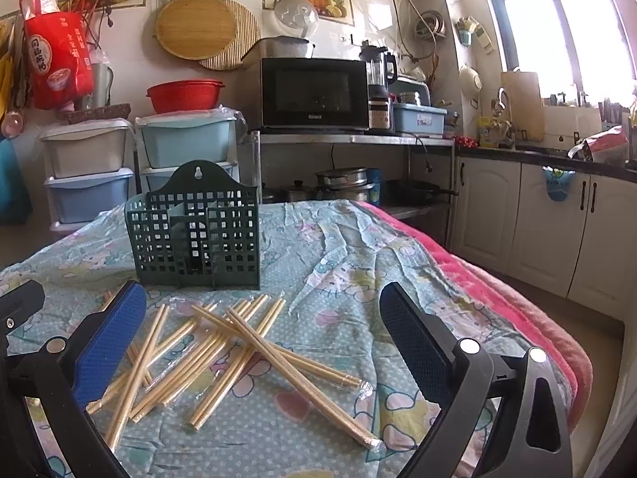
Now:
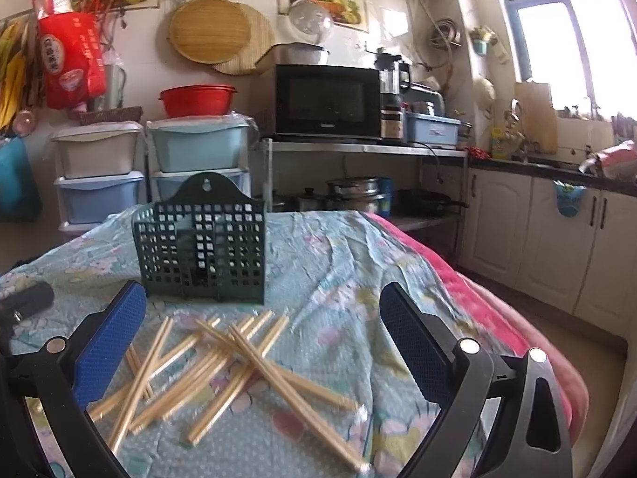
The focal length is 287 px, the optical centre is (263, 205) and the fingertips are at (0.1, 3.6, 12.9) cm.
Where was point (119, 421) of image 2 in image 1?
[118, 410]
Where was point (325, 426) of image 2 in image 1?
[330, 404]
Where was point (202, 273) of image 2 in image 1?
[196, 262]
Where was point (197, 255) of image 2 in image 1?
[191, 244]
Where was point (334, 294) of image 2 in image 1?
[329, 277]
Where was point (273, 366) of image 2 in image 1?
[274, 348]
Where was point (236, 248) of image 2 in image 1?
[229, 234]
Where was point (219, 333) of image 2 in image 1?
[217, 317]
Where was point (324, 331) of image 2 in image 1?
[322, 312]
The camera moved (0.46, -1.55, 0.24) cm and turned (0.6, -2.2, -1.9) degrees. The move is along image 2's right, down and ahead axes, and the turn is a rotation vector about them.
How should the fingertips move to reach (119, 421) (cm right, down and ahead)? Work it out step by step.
Match in image 1: (118, 410)
Lens distortion: too large to triangulate
Depth by eye ≈ 14.8 cm
Right of the camera ≈ -10.8 cm
Down from the camera ≈ 16.2 cm
From the fingertips = (right, down, depth) − fingertips = (-10.8, 16.2, 14.8) − (0.1, 3.6, 12.9) = (-10.9, 12.6, 1.9) cm
Between the fingers? no
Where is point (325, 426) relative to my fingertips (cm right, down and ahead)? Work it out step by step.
Match in image 1: (330, 404)
Lens distortion: too large to triangulate
Depth by eye ≈ 15.4 cm
Right of the camera ≈ 4.3 cm
Down from the camera ≈ 15.5 cm
From the fingertips = (right, down, depth) − fingertips = (4.3, 15.5, 15.4) − (0.1, 3.6, 12.9) = (4.2, 11.9, 2.5) cm
Between the fingers? no
